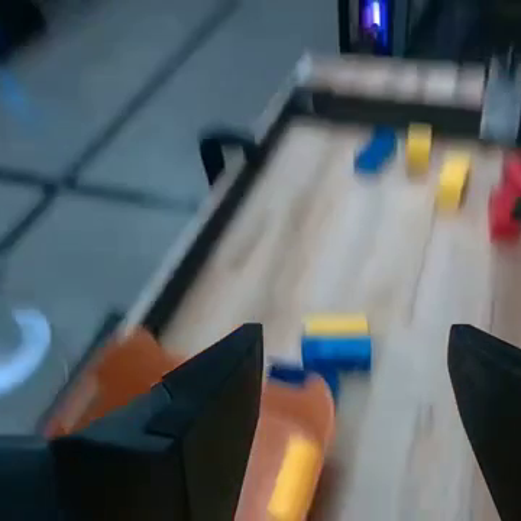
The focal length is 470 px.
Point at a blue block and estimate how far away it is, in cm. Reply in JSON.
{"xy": [333, 353], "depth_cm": 43.4}
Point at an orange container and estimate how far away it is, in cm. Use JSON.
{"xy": [133, 362], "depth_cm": 41.0}
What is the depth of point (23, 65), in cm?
283.1
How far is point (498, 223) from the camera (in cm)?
52.3
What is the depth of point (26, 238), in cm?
186.0
